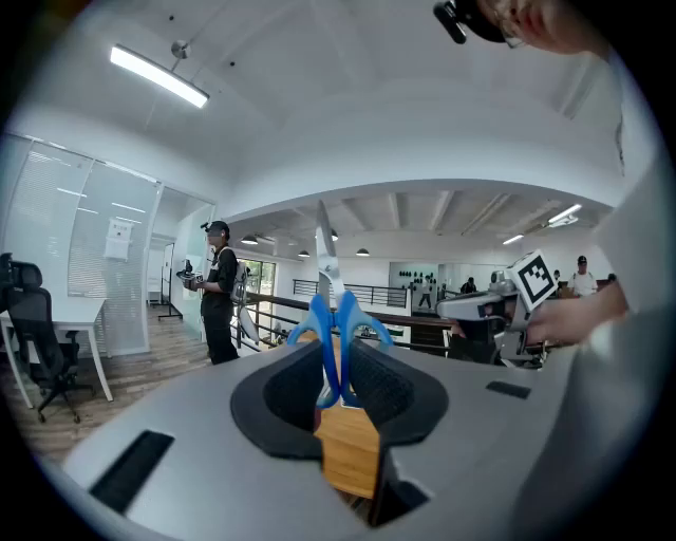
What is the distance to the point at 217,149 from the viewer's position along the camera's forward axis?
1970mm

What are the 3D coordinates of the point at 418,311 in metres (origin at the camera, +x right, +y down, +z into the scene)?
(3.636, 2.006, 6.437)

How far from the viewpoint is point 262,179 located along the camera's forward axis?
2064 millimetres

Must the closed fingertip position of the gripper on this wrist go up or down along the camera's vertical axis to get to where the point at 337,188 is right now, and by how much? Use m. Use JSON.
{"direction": "up", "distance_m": 0.835}

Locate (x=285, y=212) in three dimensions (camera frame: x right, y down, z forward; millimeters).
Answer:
(-1800, -1881, 5317)

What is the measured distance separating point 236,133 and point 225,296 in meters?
2.715

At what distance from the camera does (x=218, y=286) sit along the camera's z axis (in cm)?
120.2

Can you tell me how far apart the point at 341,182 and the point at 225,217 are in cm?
214.4

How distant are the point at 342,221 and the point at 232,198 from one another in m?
4.400

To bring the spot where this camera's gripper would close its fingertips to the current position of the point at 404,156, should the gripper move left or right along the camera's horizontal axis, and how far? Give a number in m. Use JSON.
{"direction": "right", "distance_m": 0.631}

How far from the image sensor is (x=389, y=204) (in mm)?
4819

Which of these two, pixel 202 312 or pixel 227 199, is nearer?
pixel 202 312

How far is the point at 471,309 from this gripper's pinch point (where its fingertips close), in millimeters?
210

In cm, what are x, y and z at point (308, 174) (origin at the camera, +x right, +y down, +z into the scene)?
(-32.2, -106.2, 168.6)

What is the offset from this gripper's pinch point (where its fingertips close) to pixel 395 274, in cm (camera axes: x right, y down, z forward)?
(270.4, 32.4, 693.9)

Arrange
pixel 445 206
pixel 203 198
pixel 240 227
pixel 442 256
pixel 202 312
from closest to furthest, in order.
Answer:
pixel 202 312 → pixel 203 198 → pixel 445 206 → pixel 240 227 → pixel 442 256

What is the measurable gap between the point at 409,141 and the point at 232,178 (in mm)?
2902

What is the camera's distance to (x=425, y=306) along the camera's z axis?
635.1 centimetres

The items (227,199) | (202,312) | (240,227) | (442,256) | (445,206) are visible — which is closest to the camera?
(202,312)

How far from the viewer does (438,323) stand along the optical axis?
3.519 feet

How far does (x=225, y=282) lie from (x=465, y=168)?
2350 mm

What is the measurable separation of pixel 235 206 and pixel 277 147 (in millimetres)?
1167

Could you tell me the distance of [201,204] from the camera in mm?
2097

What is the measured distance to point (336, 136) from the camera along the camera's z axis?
160.2 cm

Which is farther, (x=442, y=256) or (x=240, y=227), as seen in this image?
(x=442, y=256)

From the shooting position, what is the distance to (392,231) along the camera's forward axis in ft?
22.437

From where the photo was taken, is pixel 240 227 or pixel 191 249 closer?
pixel 191 249
